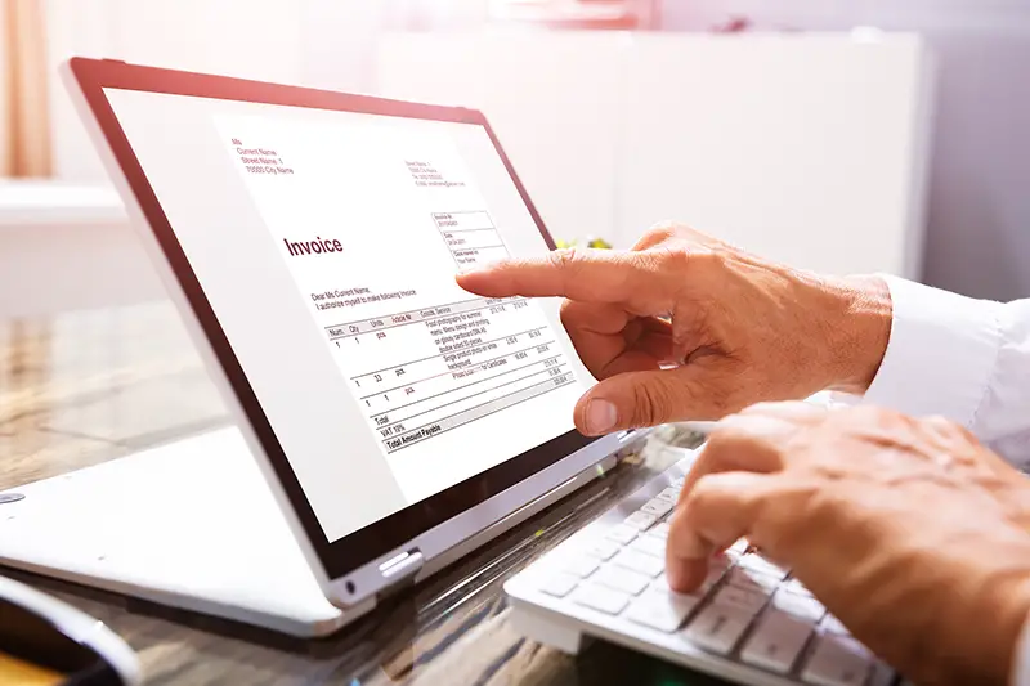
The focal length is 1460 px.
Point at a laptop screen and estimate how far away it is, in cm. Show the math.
Location: (359, 288)
Edge pixels: (112, 88), (502, 462)
Size in pixels = √((502 − 112)² + (462 − 88)²) = 540 px
Real size ≈ 23.1 cm
Distance = focal length × real size / size in pixels = 1460 × 23.1 / 540 = 62.5 cm
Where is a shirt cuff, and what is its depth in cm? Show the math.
Location: (936, 353)
Edge pixels: (925, 415), (949, 292)
Size in pixels = √((949 − 925)² + (415 − 292)²) = 125 px
Real size ≈ 6.6 cm
Distance = focal length × real size / size in pixels = 1460 × 6.6 / 125 = 77.1 cm
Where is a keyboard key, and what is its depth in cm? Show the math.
Location: (662, 610)
Edge pixels: (626, 614), (695, 606)
Size in pixels = √((695 − 626)² + (614 − 606)²) = 69 px
Real size ≈ 2.5 cm
Distance = focal length × real size / size in pixels = 1460 × 2.5 / 69 = 52.9 cm
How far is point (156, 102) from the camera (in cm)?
58.3
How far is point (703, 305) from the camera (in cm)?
69.7
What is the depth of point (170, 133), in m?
0.583
